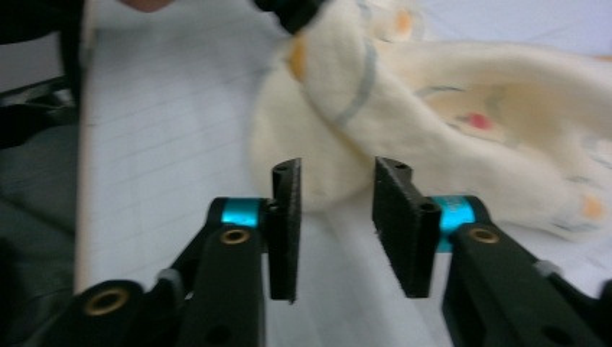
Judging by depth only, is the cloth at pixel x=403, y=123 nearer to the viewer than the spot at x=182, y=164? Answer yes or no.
Yes
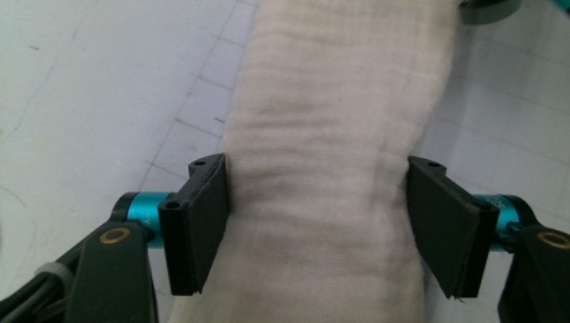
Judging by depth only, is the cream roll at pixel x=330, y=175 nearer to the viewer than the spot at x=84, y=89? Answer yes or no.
Yes
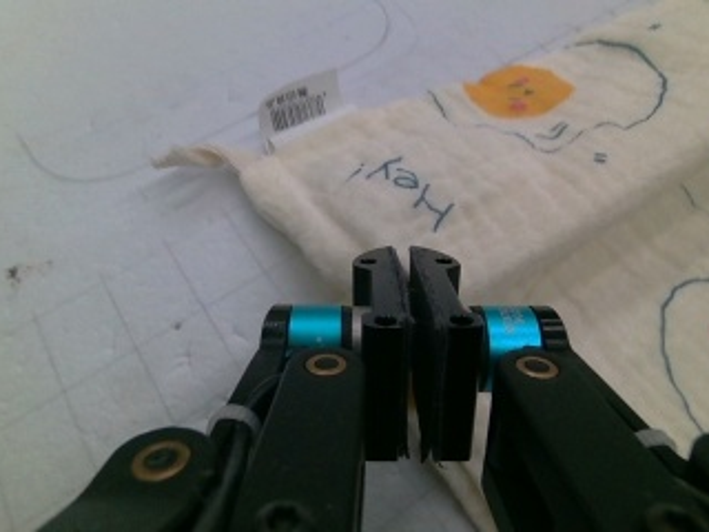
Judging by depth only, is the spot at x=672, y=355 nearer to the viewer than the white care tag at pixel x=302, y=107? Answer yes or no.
Yes
